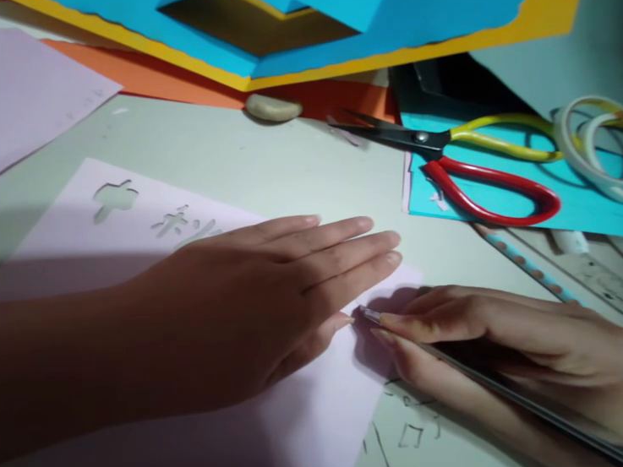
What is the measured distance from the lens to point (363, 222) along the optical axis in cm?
15.9

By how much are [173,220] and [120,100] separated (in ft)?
0.341

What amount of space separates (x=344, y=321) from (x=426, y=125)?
184 millimetres

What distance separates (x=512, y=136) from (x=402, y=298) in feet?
0.563

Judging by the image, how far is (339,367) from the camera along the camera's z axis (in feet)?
0.469

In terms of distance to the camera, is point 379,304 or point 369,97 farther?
point 369,97

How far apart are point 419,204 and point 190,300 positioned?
156mm

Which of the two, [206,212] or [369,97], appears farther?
[369,97]

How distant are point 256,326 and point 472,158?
20.5 cm

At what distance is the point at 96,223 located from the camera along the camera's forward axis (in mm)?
126

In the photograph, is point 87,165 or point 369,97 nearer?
point 87,165

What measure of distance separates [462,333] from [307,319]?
6.3 cm

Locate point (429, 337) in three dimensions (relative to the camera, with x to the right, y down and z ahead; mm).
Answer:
(51, 61, 120)

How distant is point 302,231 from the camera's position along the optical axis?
0.143 m

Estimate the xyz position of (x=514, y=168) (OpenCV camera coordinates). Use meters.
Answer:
(0.139, -0.059, 0.202)

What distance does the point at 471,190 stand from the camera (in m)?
0.192

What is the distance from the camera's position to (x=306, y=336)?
0.115 meters

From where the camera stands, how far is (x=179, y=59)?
0.156 m

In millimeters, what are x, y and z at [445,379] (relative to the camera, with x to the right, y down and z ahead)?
(55, 81, 115)

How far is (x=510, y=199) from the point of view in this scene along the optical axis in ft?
0.634

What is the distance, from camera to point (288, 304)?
11.0cm
